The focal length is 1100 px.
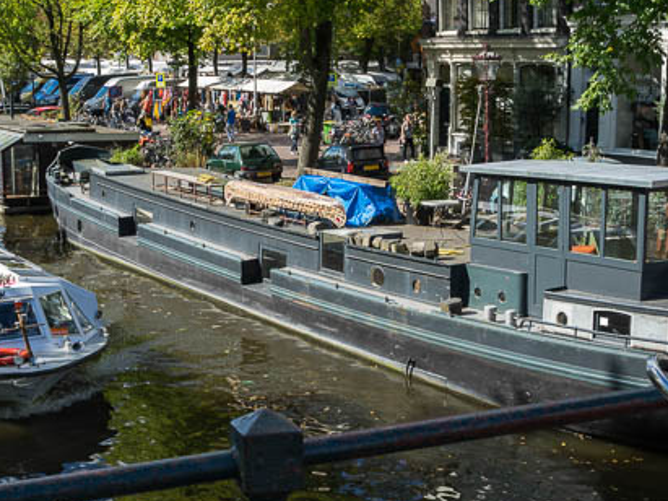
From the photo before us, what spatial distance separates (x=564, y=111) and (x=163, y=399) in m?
20.3

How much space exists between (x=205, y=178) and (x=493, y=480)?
1569cm

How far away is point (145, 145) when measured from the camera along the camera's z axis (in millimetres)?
36876

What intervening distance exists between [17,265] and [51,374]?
12.1 feet

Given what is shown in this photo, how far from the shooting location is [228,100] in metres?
57.2

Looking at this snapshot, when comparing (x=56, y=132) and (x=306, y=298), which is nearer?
(x=306, y=298)

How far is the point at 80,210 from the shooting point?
31.0 metres

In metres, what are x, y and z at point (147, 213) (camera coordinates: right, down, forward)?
(-4.73, -0.94, 28.07)

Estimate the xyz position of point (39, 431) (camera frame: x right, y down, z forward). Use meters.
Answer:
(-4.45, 2.74, 16.97)

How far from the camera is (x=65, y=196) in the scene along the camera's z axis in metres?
32.4

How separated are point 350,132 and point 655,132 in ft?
41.1

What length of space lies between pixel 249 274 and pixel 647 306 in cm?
986

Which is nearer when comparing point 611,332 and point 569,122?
point 611,332

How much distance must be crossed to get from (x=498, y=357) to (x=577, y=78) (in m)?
19.9

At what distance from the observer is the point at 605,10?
841 inches

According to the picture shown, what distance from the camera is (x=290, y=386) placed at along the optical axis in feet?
60.9

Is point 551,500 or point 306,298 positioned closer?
point 551,500

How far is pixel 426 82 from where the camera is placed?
1509 inches

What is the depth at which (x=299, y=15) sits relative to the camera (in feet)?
88.8

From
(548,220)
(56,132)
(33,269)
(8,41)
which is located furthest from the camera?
(8,41)

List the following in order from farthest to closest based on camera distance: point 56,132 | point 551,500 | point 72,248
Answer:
point 56,132, point 72,248, point 551,500

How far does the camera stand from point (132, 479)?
225 centimetres

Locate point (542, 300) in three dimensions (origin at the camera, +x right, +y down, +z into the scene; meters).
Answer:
(3.13, 0.74, 16.49)
